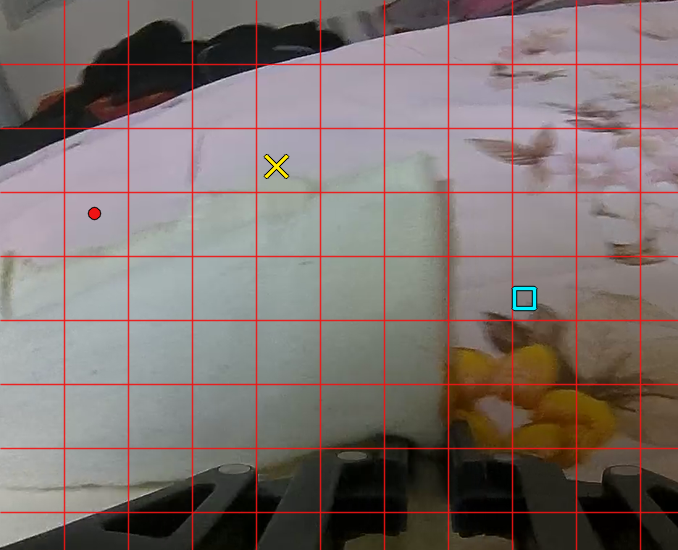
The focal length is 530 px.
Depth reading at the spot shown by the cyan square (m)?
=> Roughly 0.199 meters
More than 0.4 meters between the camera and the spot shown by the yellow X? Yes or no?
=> No
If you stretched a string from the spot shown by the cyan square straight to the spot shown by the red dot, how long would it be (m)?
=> Roughly 0.271 meters
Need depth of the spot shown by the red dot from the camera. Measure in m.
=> Roughly 0.329 meters
